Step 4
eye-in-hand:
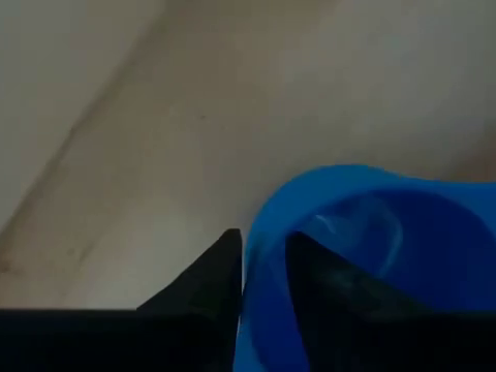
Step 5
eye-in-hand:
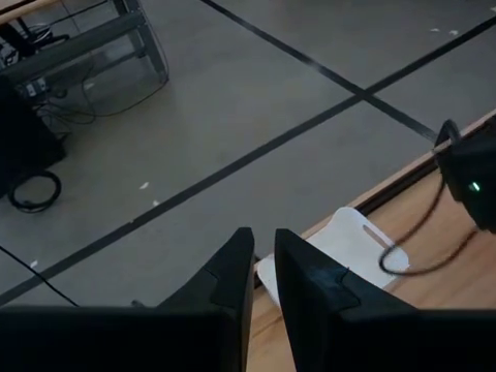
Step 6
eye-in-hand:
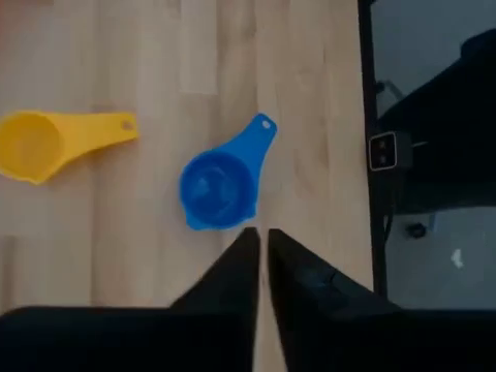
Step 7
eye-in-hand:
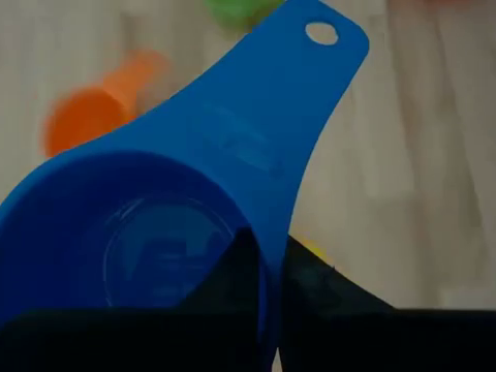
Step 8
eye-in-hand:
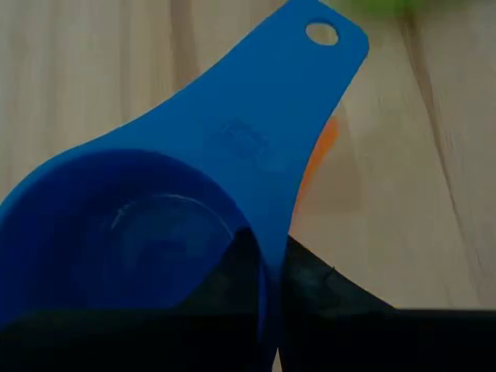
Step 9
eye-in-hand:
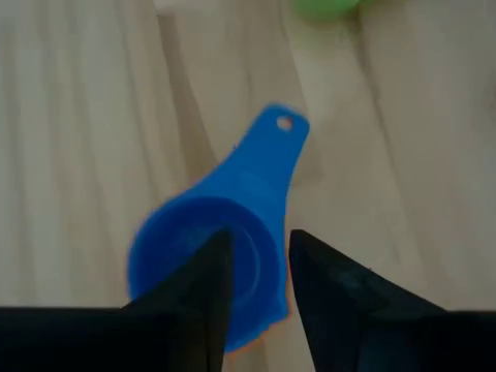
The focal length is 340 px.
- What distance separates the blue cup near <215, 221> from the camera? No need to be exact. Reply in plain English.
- It's about 179 millimetres away.
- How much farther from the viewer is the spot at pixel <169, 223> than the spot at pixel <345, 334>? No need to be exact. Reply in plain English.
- It's 102 millimetres farther away.
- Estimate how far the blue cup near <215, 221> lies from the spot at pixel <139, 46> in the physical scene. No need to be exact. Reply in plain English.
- approx 158 millimetres
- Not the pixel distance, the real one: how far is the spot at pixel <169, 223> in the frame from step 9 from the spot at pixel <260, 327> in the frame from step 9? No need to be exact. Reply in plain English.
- Looks like 68 millimetres.
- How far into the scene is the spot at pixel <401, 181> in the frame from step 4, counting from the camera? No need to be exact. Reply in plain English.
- About 131 millimetres.
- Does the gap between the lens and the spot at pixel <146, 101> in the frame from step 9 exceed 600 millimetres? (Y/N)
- N.
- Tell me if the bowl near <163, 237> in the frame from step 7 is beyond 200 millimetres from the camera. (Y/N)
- N.
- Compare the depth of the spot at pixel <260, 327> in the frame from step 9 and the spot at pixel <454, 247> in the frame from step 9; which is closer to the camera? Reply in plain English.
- I'd say the spot at pixel <260, 327> in the frame from step 9.
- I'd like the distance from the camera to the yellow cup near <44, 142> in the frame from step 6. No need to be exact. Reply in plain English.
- The depth is 326 millimetres.
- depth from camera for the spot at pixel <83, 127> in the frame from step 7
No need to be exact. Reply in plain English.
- The camera is 329 millimetres from the spot at pixel <83, 127> in the frame from step 7.
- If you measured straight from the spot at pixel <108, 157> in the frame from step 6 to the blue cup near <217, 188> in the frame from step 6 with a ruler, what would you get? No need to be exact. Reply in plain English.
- Close to 121 millimetres.
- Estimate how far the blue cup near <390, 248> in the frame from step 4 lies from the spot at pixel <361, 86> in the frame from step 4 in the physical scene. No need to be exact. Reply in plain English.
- I get 66 millimetres.
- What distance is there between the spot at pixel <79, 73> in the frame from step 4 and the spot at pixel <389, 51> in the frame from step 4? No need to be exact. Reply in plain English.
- I get 114 millimetres.
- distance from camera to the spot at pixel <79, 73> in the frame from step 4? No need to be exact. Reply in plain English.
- That's 119 millimetres.
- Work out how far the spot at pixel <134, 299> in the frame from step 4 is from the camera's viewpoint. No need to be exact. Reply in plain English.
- The camera is 144 millimetres from the spot at pixel <134, 299> in the frame from step 4.
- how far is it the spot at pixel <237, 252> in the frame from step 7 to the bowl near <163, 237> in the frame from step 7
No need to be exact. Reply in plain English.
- 52 millimetres or so.
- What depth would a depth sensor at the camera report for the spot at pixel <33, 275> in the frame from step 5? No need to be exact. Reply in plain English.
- 1734 millimetres.
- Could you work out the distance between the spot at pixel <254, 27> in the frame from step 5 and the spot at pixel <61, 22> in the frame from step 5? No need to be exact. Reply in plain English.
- Close to 1881 millimetres.
